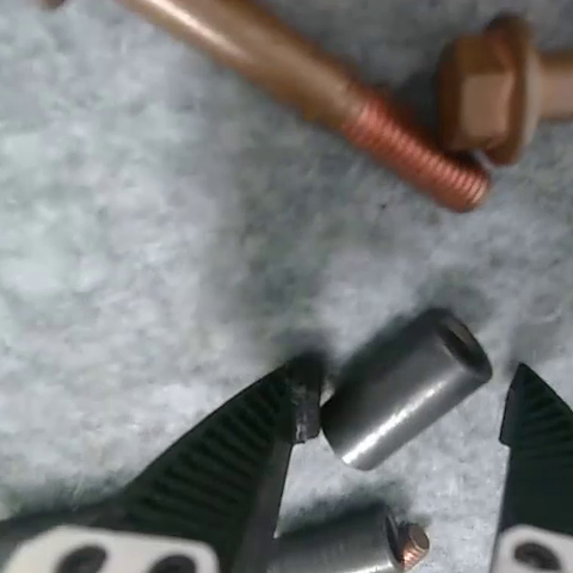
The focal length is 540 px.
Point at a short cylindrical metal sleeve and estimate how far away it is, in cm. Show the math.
Pixel: (404, 387)
Opposite edges: (327, 440), (469, 333)
Span in the image = sqrt((469 - 327)^2 + (440 - 333)^2) = 178 px
Actual span ≈ 3.7 cm
Distance from the camera = focal length * actual span / span in the image = 540 * 3.7 / 178 = 11.2 cm
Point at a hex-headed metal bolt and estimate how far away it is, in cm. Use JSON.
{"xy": [284, 74], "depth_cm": 7.6}
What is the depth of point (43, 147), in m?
0.089
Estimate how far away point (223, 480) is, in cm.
9.1
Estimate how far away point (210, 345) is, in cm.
11.3
